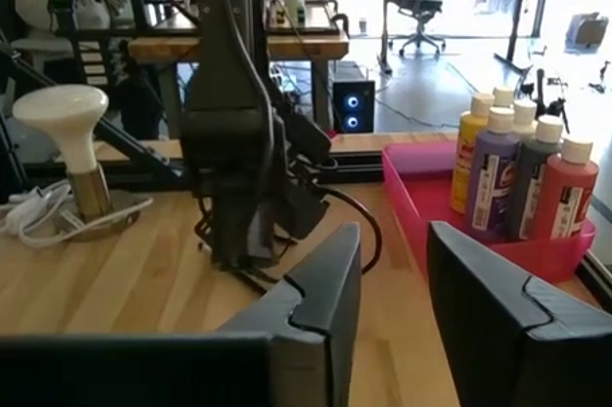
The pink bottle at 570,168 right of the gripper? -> Yes
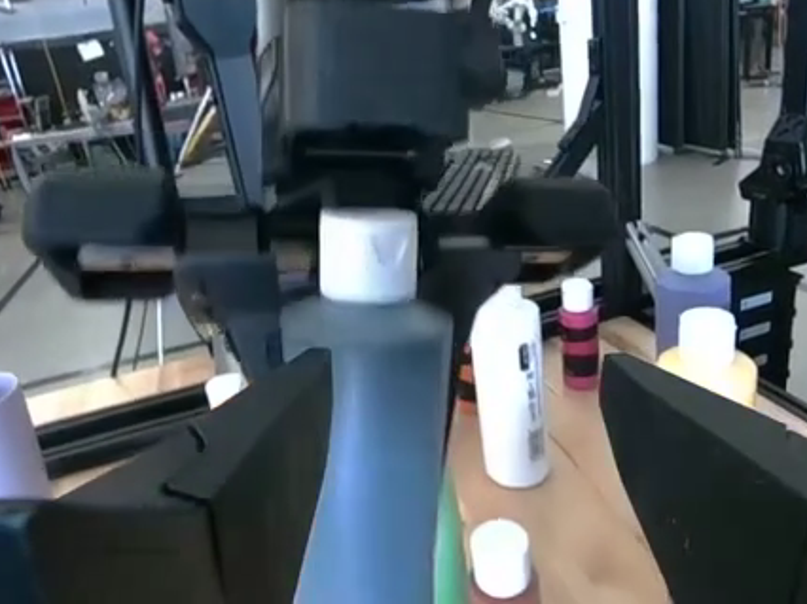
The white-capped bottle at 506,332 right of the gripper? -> Yes
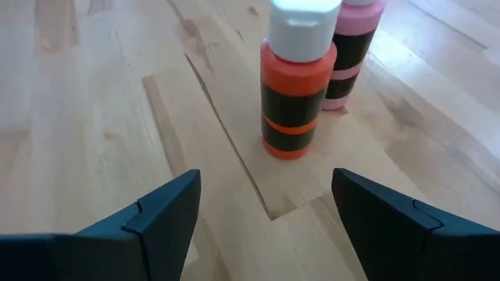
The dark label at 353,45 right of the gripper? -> Yes
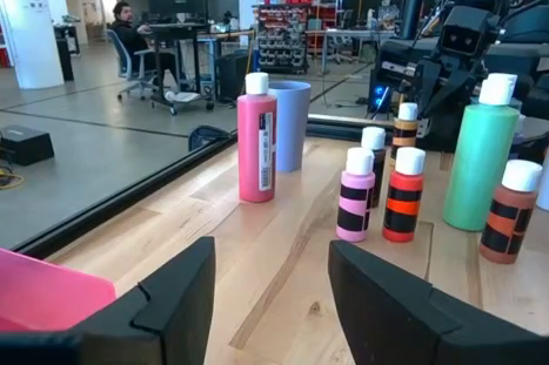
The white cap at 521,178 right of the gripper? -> Yes
